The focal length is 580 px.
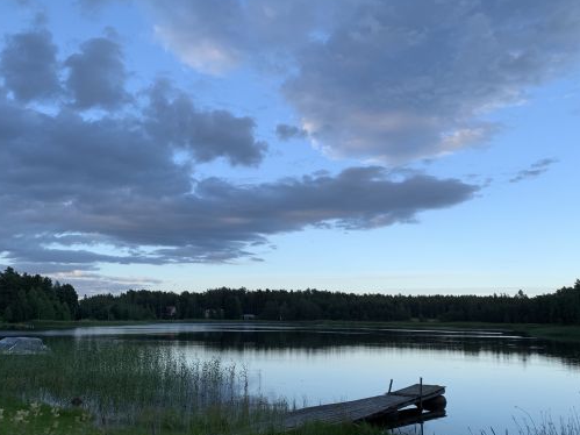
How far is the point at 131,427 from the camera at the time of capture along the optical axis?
62.8ft

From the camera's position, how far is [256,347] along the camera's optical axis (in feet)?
202

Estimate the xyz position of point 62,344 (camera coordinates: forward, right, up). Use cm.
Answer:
(3796, -1491, -836)

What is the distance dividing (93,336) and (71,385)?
1901 inches

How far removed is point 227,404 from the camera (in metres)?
23.7

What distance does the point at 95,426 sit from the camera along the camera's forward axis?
1903 cm

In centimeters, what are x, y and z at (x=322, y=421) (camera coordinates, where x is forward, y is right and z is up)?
(1799, 102, -641)

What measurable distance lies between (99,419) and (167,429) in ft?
11.1

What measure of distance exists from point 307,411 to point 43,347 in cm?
2411

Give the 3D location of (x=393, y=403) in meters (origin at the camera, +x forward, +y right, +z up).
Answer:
(23.69, 4.28, -7.68)

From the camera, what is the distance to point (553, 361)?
4886cm

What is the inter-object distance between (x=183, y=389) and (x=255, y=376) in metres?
10.2

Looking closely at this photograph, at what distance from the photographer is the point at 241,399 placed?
1003 inches

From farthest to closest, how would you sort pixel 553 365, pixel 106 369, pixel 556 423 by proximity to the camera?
pixel 553 365
pixel 106 369
pixel 556 423

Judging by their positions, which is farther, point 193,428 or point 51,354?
point 51,354

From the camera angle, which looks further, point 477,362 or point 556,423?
point 477,362

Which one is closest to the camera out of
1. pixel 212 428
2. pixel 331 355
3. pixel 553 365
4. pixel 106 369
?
pixel 212 428

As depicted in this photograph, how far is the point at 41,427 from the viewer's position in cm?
1800

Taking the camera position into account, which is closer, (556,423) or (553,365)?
(556,423)

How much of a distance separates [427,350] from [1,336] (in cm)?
5212

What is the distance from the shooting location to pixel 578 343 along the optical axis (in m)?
72.9

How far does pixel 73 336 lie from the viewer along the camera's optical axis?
234ft

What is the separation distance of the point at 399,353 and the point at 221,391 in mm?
35013
